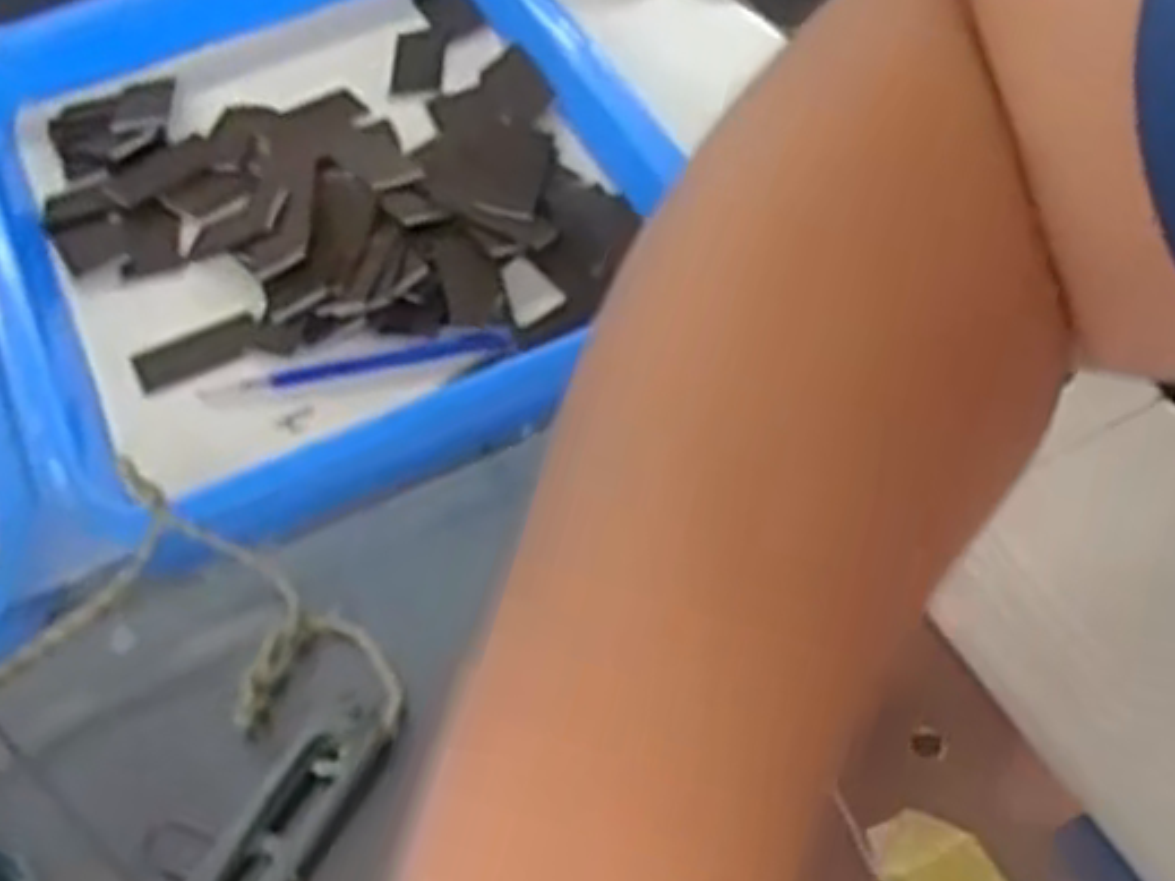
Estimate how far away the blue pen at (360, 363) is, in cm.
49.1
